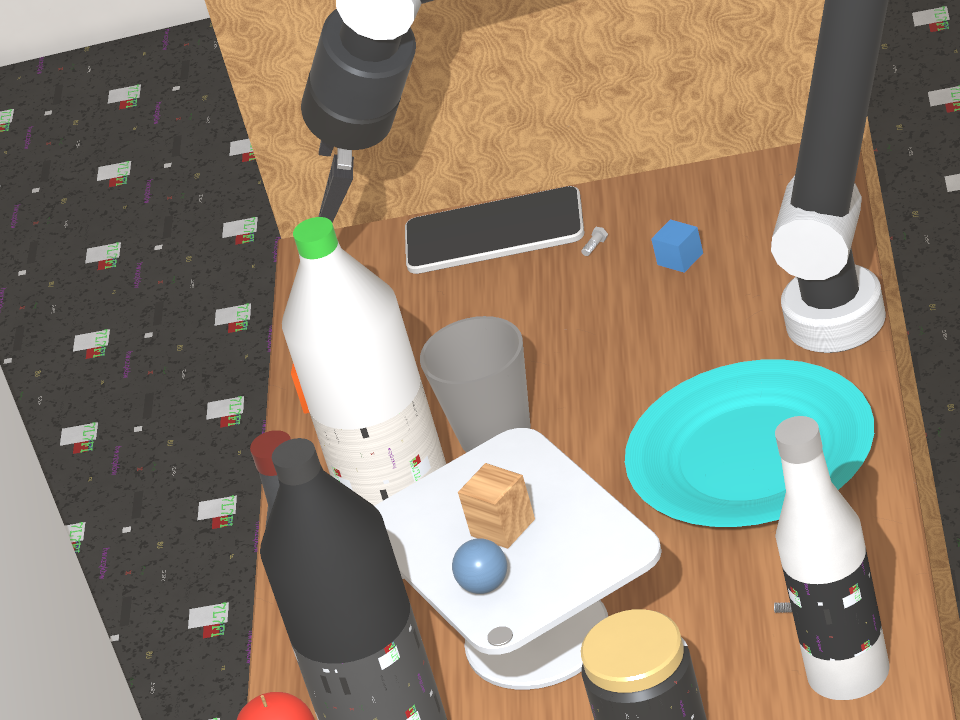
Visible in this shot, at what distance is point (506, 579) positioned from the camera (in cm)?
243.4

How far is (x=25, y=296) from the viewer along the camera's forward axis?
4649mm

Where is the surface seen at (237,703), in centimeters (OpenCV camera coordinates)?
(-28.1, 39.8, 391.8)

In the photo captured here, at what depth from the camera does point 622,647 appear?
2366 millimetres

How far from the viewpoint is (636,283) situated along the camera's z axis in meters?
2.850

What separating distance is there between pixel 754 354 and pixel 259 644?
47.3 cm

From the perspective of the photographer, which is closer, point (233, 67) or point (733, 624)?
point (733, 624)

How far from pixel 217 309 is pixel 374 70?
195.0 centimetres

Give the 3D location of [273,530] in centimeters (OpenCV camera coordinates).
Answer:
(-14.0, 11.6, 229.8)

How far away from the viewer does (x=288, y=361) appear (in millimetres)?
2873

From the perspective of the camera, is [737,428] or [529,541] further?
[737,428]

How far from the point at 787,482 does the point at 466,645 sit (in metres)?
0.338

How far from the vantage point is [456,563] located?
7.909 feet

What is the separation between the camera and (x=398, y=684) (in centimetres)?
236.0

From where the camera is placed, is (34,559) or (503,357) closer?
(503,357)

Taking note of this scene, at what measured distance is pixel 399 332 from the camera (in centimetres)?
251.3

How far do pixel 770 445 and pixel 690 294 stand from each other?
0.221 m
